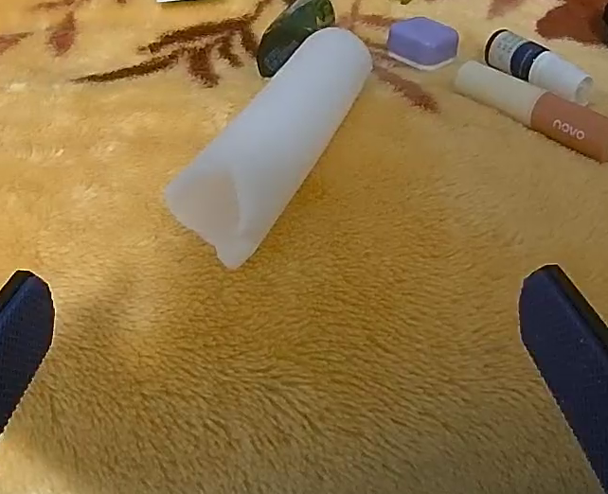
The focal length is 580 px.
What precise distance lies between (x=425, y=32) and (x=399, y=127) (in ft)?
0.300

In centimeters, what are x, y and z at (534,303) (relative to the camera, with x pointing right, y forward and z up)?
(4.5, 10.8, -1.3)

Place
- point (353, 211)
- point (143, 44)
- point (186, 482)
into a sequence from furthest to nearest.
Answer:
point (143, 44) > point (353, 211) > point (186, 482)

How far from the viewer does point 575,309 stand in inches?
3.70

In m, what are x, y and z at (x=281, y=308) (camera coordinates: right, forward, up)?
(-0.006, 0.165, -0.018)

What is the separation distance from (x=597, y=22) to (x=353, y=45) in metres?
0.220

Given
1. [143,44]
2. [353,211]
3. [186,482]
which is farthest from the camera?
[143,44]

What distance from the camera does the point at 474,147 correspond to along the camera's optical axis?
211 mm

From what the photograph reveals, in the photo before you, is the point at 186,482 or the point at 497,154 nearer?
the point at 186,482

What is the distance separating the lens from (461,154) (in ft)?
0.679

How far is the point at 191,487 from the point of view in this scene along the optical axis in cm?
15.0

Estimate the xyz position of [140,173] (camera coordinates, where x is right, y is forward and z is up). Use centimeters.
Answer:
(-5.8, 20.0, 2.5)

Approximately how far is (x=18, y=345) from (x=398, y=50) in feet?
0.810

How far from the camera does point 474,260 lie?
0.171 metres

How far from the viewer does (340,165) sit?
0.205m

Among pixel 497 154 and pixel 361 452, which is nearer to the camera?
pixel 361 452

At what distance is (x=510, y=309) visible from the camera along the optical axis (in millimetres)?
161

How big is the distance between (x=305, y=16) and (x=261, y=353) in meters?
0.172

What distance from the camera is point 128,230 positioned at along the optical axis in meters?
0.180

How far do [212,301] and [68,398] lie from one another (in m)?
0.050

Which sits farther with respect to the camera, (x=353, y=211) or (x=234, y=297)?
(x=353, y=211)

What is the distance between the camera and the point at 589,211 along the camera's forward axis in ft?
0.604

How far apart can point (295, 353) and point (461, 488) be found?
0.062 metres
